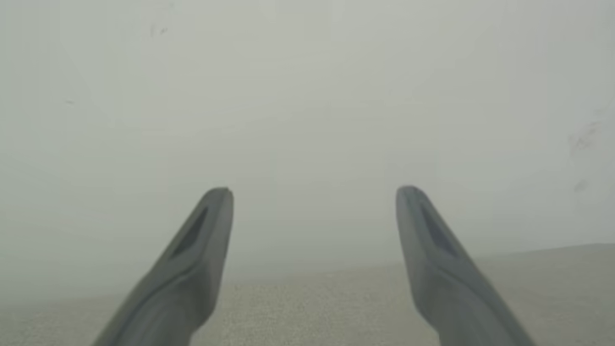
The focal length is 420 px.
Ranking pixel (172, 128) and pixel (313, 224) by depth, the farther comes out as pixel (313, 224).
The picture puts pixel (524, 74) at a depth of 25.8 inches.
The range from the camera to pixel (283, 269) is 26.0 inches.
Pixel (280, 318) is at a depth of 15.1 inches.
